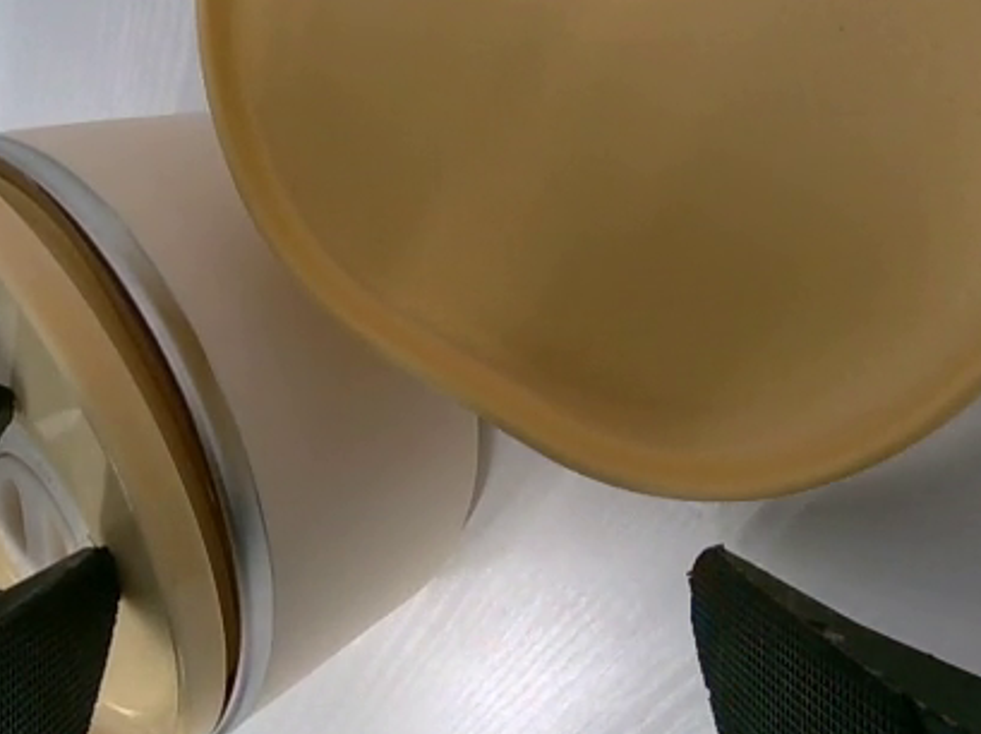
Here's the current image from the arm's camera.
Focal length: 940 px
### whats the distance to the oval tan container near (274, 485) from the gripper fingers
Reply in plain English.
The oval tan container near (274, 485) is 2.7 centimetres away.

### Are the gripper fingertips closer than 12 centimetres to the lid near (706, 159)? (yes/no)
Yes.

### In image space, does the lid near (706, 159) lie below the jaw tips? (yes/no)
No.

